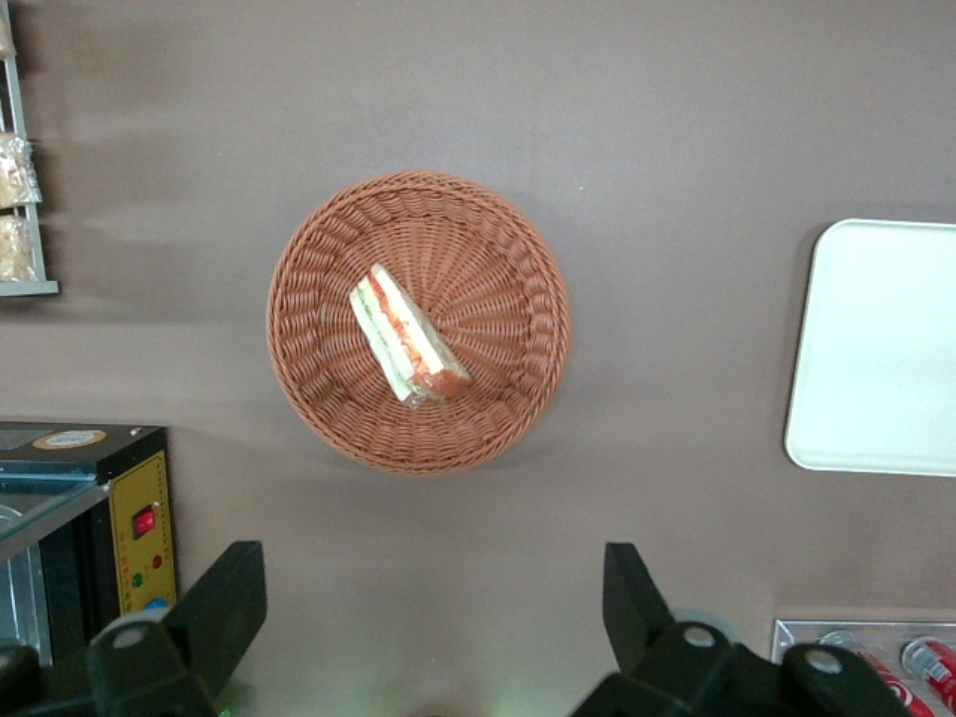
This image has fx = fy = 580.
Q1. What is the position of the sandwich relative to the gripper's fingertip point, as x, y, z in centimetres with camera axes x right, y down, z forward?
A1. (-3.8, -4.7, 32.9)

